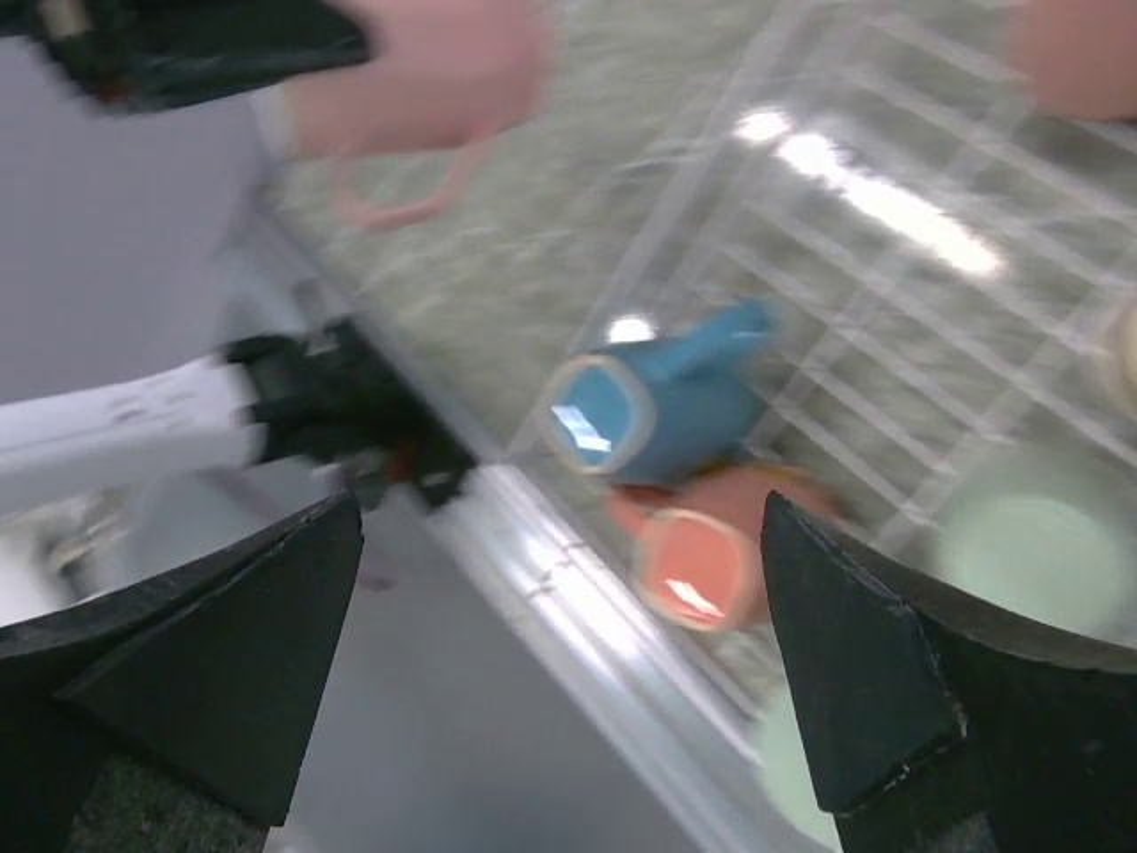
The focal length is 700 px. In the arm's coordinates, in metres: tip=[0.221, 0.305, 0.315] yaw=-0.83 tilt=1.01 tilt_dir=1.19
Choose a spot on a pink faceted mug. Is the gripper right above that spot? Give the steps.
Pink faceted mug: at (455, 71)
Spot straight below the gripper: (880, 450)
Offset right in the picture ≈ -0.109 m
Offset up in the picture ≈ 0.155 m
Picture right, in the arm's axes = (cos(yaw), sin(yaw)) = (cos(-0.83), sin(-0.83)) = (0.675, -0.738)
Picture up, in the arm's axes = (-sin(yaw), cos(yaw)) = (0.738, 0.675)
Move = offset right · picture right + offset up · picture up = -0.109 · (0.675, -0.738) + 0.155 · (0.738, 0.675) = (0.041, 0.185) m
New position = tip + move = (0.221, 0.305) + (0.041, 0.185) = (0.262, 0.490) m
Distance to move = √(0.041² + 0.185²) = 0.189 m
Lined up (within 0.02 m)? 0.189 ≥ 0.02, so no
